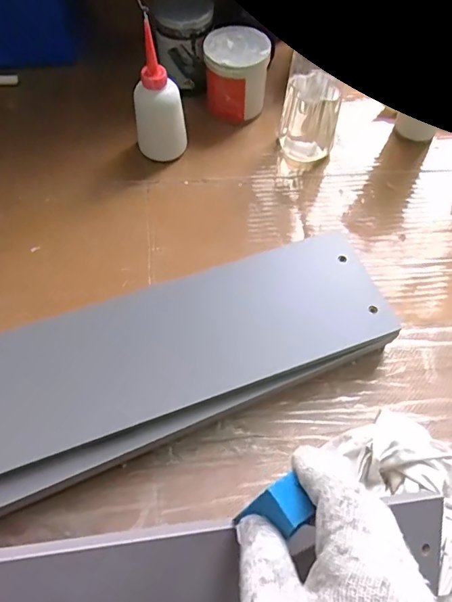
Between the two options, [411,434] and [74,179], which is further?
[74,179]

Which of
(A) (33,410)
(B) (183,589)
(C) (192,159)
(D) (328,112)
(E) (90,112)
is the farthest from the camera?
(E) (90,112)

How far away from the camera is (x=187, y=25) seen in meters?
0.618

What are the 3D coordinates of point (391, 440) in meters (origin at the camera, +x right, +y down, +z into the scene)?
(0.142, 0.120, 0.410)

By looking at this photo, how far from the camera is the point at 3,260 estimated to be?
0.560 meters

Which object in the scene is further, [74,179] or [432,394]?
[74,179]

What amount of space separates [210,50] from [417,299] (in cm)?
40.1

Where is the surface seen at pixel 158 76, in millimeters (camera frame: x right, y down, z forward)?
(-78, -259, 549)

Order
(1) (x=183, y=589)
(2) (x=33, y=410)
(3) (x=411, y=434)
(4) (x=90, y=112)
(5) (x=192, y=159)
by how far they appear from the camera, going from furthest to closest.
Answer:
(4) (x=90, y=112)
(5) (x=192, y=159)
(2) (x=33, y=410)
(3) (x=411, y=434)
(1) (x=183, y=589)

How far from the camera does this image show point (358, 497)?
0.227m

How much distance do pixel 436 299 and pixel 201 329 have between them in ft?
0.859

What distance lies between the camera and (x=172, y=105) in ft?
1.886

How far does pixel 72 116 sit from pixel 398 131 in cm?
48.8

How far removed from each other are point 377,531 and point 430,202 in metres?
0.504

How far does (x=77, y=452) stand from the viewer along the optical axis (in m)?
0.399

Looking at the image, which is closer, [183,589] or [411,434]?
[183,589]

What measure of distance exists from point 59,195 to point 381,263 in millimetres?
402

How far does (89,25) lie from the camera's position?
70.3 cm

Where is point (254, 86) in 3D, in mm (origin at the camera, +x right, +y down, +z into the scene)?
(38, -287, 635)

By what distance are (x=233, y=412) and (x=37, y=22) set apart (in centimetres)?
101.7

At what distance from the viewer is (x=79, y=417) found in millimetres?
484

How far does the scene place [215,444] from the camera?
444 mm

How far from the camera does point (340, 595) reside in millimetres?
196
